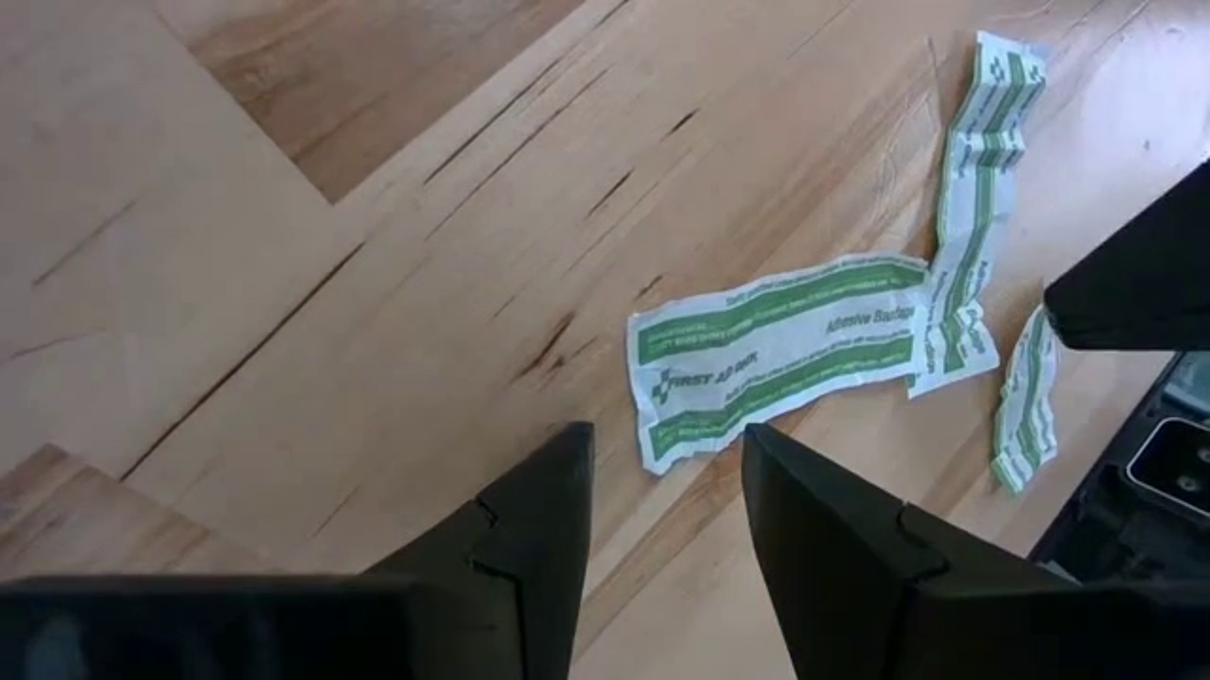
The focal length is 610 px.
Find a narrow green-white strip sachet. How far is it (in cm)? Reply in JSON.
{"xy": [985, 144], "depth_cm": 13.3}
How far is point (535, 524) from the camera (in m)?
0.067
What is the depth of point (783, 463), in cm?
8.3
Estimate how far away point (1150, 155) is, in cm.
17.7
